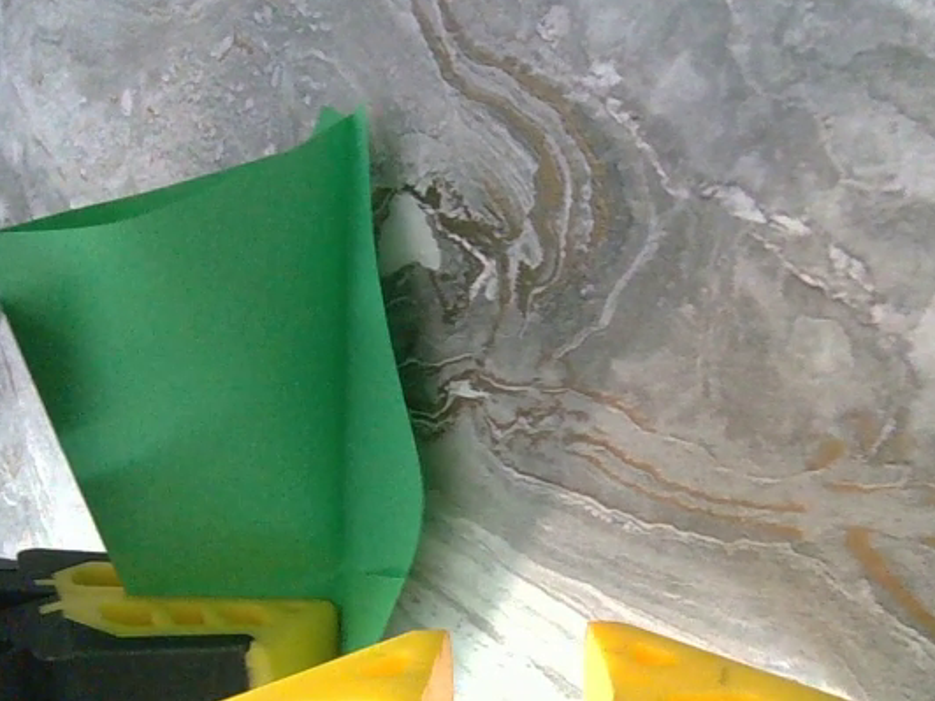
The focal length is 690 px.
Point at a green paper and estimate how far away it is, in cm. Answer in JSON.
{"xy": [199, 320], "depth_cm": 13.3}
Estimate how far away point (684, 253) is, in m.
0.11
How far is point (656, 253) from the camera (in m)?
0.11
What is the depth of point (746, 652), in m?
0.10
